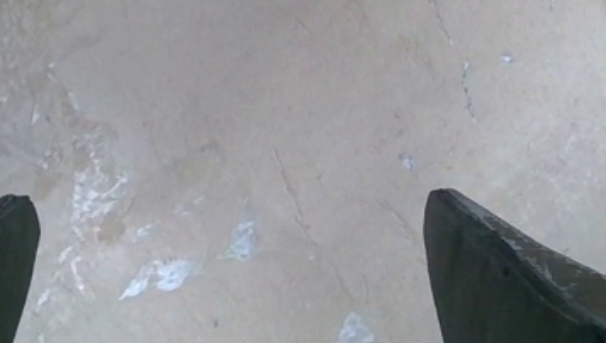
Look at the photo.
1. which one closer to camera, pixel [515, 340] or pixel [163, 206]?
pixel [515, 340]
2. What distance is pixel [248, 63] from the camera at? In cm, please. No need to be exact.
34
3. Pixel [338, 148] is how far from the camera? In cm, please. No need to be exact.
35
